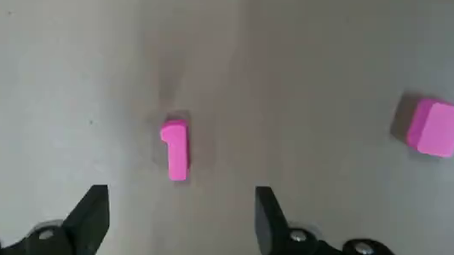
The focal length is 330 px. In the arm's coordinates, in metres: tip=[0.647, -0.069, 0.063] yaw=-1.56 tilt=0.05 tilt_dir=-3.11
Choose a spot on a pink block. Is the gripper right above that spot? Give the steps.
Pink block: at (434, 129)
Where the gripper would land: (189, 153)
Offset right in the picture ≈ 0.150 m
Offset up in the picture ≈ 0.017 m
Picture right, in the arm's axes = (cos(yaw), sin(yaw)) = (cos(-1.56), sin(-1.56)) = (0.011, -1.000)
Picture up, in the arm's axes = (-sin(yaw), cos(yaw)) = (1.000, 0.011)
Move = offset right * picture right + offset up * picture up = 0.150 * (0.011, -1.000) + 0.017 * (1.000, 0.011) = (0.019, -0.150) m
New position = tip + move = (0.647, -0.069) + (0.019, -0.150) = (0.666, -0.219) m
Length of the move = sqrt(0.019^2 + (-0.150)^2) = 0.151 m
Lined up (within 0.02 m)? 0.151 >= 0.02, so no
